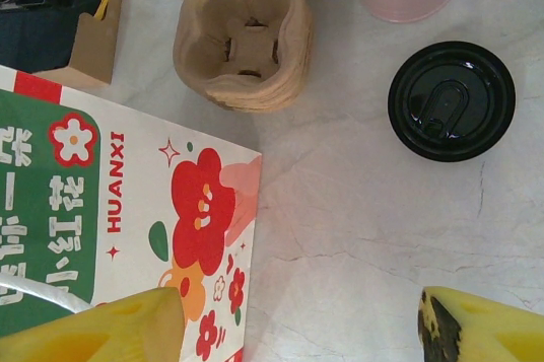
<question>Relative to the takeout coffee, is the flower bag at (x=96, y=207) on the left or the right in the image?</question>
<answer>left</answer>
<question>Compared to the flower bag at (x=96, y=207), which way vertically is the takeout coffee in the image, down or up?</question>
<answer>up</answer>
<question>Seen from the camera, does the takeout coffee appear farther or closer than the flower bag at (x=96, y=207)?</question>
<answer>farther</answer>
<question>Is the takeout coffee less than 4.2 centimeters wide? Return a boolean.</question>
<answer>false</answer>
